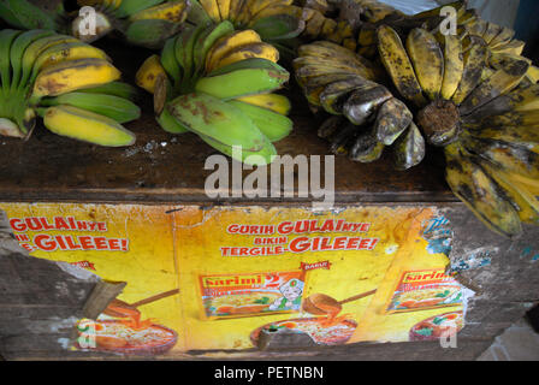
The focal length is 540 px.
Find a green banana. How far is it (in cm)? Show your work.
Position in the image: (98, 105)
Edge pixels: (43, 99), (140, 112)
Span in the image = √((140 - 43)² + (112 - 99)²) = 98 px
Actual span ≈ 12.8 cm
Depth = focal length × actual span / span in the image = 540 × 12.8 / 98 = 70.5 cm
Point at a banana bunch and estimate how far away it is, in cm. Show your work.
Position in the image: (220, 89)
Edge pixels: (161, 51), (288, 134)
Span in the image = √((288 - 161)² + (134 - 51)²) = 152 px
Actual span ≈ 19.2 cm
Depth = focal length × actual span / span in the image = 540 × 19.2 / 152 = 68.2 cm
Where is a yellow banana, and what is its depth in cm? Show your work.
Position in the image: (480, 193)
Edge pixels: (445, 148), (516, 235)
Span in the image = √((516 - 445)² + (235 - 148)²) = 112 px
Actual span ≈ 13.5 cm
Depth = focal length × actual span / span in the image = 540 × 13.5 / 112 = 65.1 cm
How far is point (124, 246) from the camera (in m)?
0.726
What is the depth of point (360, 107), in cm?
63.7
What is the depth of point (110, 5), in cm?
78.9
